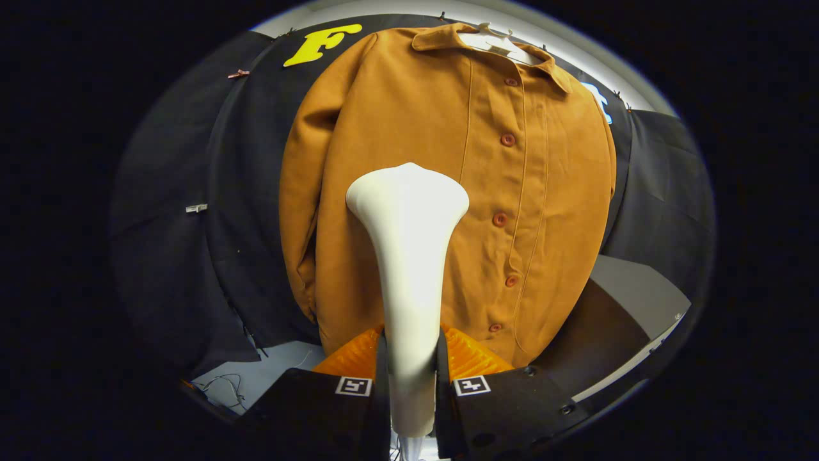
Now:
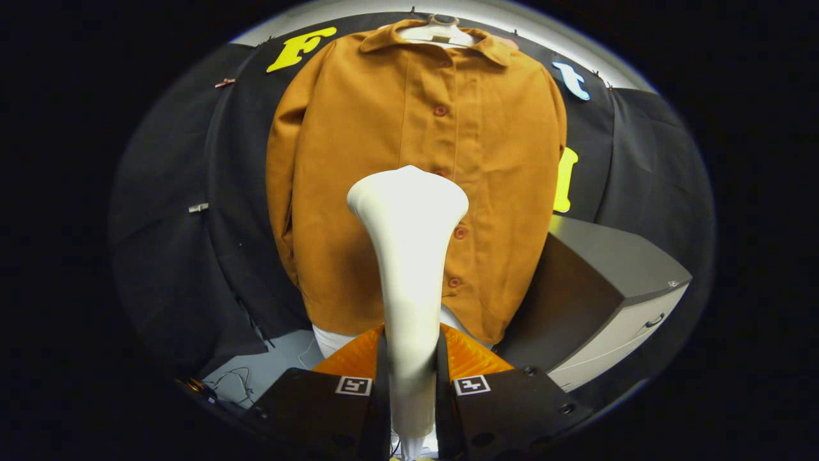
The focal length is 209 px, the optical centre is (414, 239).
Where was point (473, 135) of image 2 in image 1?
[539, 172]
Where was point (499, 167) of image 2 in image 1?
[558, 212]
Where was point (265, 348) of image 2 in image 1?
[257, 357]
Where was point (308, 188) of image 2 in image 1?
[338, 218]
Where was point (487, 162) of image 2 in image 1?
[549, 205]
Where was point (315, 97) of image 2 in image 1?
[353, 97]
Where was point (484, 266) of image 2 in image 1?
[527, 311]
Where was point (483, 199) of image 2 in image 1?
[538, 245]
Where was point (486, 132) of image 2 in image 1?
[551, 171]
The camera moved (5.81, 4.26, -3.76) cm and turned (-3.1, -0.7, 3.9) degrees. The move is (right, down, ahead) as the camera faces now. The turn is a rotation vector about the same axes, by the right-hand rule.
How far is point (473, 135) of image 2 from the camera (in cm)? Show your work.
In image 1: (539, 172)
Lens distortion: too large to triangulate
Estimated depth ≈ 21.5 cm
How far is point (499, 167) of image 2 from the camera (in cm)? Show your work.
In image 1: (558, 212)
Lens distortion: too large to triangulate
Estimated depth ≈ 22.9 cm
